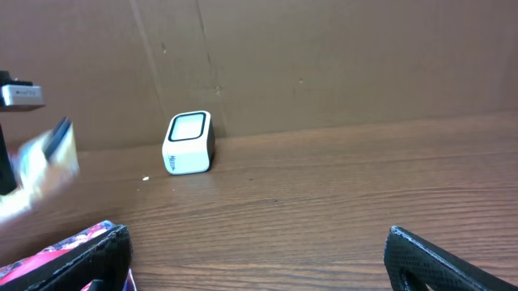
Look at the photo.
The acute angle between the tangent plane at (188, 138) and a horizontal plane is 20 deg.
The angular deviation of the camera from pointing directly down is 64 deg.
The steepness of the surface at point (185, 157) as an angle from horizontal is 89 deg.
